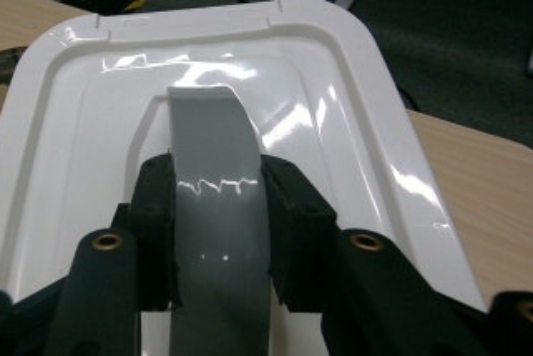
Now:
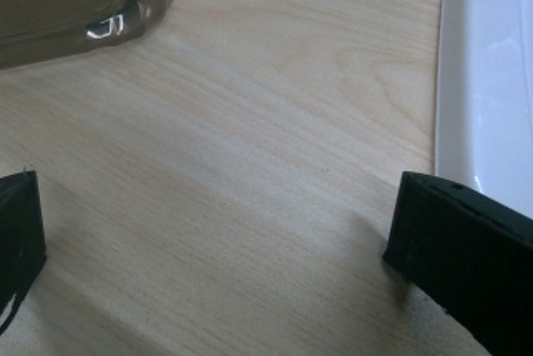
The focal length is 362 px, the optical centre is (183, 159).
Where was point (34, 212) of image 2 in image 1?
on the gripper
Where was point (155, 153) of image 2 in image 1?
out of view
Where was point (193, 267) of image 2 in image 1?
out of view
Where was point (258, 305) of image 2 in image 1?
out of view
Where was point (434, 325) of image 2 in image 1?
out of view
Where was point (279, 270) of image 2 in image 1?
out of view
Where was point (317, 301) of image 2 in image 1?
out of view
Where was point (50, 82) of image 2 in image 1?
out of view
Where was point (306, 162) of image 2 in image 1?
out of view
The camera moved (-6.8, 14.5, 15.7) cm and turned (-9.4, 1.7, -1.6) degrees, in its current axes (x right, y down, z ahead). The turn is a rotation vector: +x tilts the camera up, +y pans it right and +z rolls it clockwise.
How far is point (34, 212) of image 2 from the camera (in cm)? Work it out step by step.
In image 1: it moves with the camera, so can't triangulate
Depth ~ 7.7 cm
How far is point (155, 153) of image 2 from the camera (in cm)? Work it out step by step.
In image 1: out of view, so can't triangulate
Depth ~ 11.0 cm
